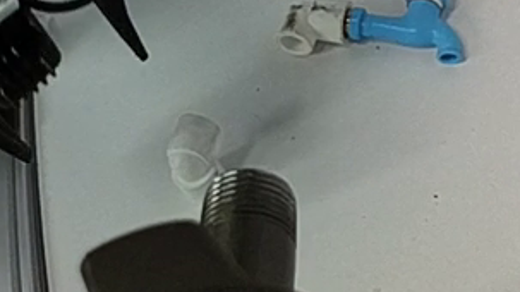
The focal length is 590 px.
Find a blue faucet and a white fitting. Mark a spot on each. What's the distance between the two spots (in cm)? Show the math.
Blue faucet: pixel (423, 26), depth: about 45.7 cm
White fitting: pixel (193, 146), depth: about 42.6 cm
Gap across the image: about 20.4 cm
Depth gap = 45.7 - 42.6 = 3.1 cm
Distance = sqrt(gap across the image^2 + depth gap^2) = sqrt(20.4^2 + 3.1^2) = 20.6 cm
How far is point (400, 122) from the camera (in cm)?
43.6
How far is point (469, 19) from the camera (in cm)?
47.2
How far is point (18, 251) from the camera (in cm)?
47.5
